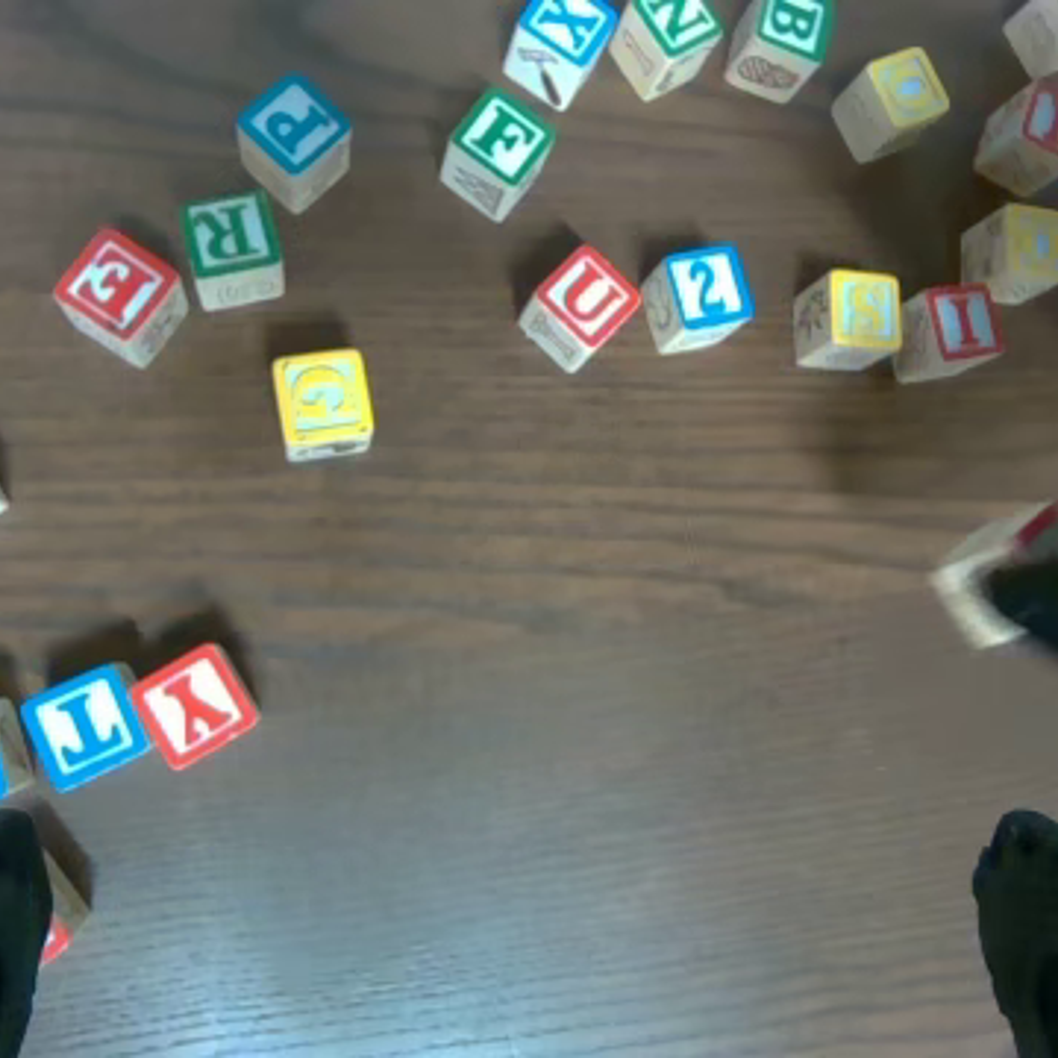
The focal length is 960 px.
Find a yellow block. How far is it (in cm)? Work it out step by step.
Position in the image: (865, 292)
Opposite edges: (865, 274), (865, 348)
Size in the image = 348 - 274 = 74 px
True size: about 2.9 cm
Distance = focal length * true size / size in the image = 960 * 2.9 / 74 = 37.6 cm
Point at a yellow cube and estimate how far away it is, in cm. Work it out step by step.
Position in the image: (324, 398)
Opposite edges: (281, 411), (368, 398)
Size in the image = sqrt((368 - 281)^2 + (411 - 398)^2) = 88 px
True size: about 2.9 cm
Distance = focal length * true size / size in the image = 960 * 2.9 / 88 = 31.6 cm
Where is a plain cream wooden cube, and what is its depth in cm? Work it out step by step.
Position in the image: (1015, 248)
Opposite edges: (1016, 204), (1016, 304)
Size in the image = 304 - 204 = 100 px
True size: about 4.1 cm
Distance = focal length * true size / size in the image = 960 * 4.1 / 100 = 39.4 cm
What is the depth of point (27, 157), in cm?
34.3
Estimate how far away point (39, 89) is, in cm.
34.7
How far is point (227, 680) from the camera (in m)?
0.304
